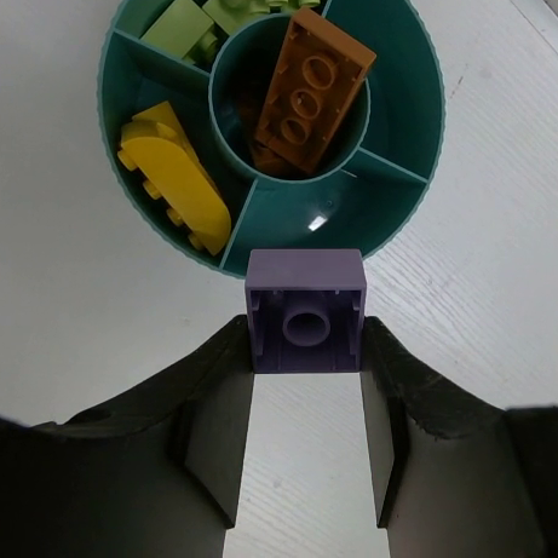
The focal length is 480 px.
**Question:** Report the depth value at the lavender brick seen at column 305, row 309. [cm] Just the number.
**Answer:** 12.9

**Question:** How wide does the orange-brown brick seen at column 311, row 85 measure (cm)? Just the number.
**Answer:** 3.2

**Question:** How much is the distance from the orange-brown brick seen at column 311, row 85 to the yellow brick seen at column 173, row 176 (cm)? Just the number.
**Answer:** 6.9

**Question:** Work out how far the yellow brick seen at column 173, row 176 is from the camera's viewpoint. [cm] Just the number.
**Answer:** 20.0

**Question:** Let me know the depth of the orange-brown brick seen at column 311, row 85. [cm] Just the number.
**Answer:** 18.0

